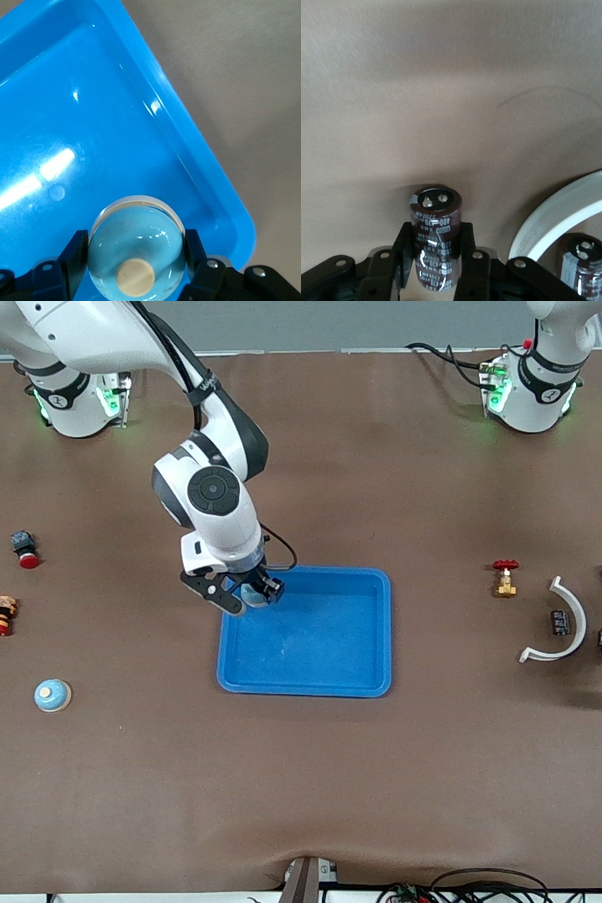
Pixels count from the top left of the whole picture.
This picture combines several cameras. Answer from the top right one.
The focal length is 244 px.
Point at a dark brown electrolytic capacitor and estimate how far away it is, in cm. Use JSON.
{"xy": [434, 242], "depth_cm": 13.7}
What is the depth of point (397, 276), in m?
0.112
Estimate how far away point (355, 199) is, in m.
0.159
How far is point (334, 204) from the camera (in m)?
0.160
